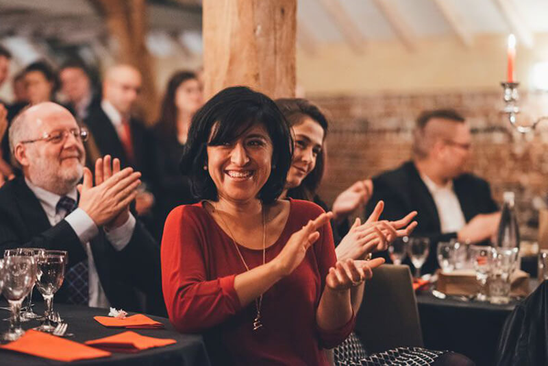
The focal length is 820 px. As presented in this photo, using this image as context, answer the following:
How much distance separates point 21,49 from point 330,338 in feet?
35.2

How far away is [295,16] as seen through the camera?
357 centimetres

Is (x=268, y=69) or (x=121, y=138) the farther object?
(x=121, y=138)

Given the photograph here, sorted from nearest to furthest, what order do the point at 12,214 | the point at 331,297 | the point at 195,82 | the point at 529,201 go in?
the point at 331,297 → the point at 12,214 → the point at 195,82 → the point at 529,201

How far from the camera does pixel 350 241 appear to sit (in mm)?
2525

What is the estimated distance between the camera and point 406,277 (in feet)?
9.86

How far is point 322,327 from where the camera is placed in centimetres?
230

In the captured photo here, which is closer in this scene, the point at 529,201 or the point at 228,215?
the point at 228,215

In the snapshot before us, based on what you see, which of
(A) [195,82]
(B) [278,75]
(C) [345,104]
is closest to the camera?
(B) [278,75]

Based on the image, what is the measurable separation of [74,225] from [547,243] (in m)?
2.35

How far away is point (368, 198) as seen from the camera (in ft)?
11.8

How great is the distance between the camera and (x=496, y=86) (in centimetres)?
801

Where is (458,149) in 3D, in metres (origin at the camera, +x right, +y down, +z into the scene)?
(1.09, -0.20, 4.83)

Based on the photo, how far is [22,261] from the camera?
2.16 metres

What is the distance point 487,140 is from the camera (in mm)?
8031

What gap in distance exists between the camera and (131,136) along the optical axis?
6152 millimetres

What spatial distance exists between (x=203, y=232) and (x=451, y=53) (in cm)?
649

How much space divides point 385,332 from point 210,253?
1.04m

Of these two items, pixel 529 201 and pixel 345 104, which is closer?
pixel 529 201

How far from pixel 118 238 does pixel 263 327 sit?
3.19 ft

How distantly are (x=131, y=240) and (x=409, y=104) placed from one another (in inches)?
237

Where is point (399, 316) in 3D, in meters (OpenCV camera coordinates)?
(0.46, 0.49, 3.02)

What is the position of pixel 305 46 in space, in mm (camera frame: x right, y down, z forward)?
(356, -1555, 9320)
